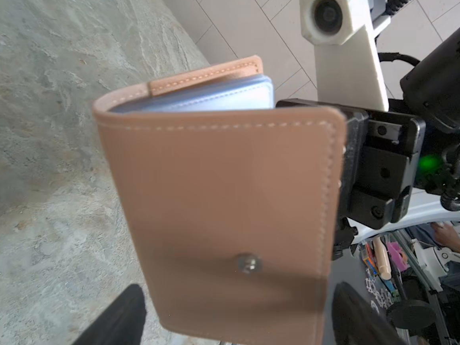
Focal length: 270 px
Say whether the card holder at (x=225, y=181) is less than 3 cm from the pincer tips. no
